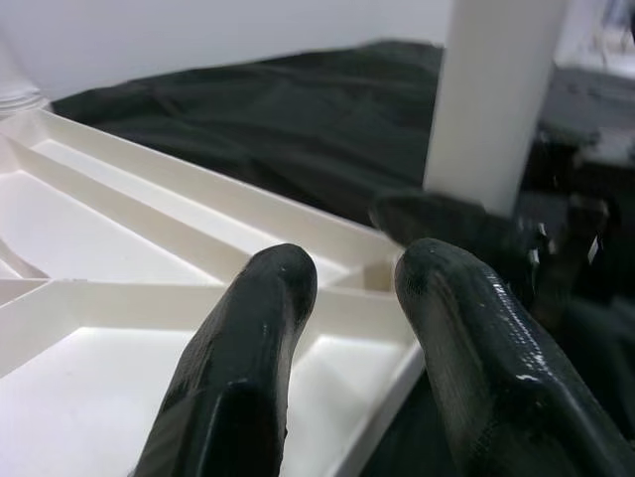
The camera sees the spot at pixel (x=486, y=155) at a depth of 0.14 meters.
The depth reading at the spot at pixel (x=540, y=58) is 0.12 meters.
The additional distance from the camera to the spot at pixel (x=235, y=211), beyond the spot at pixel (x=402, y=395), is 0.09 meters.
